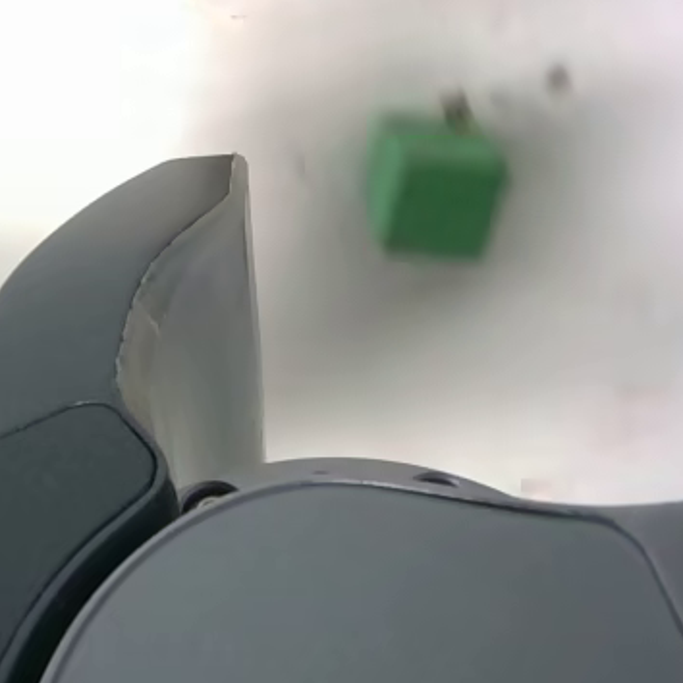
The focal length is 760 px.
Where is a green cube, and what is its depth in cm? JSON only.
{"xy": [438, 174], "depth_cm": 25.9}
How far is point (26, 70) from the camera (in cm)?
27.7
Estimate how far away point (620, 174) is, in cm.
31.0
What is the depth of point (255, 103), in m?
0.288
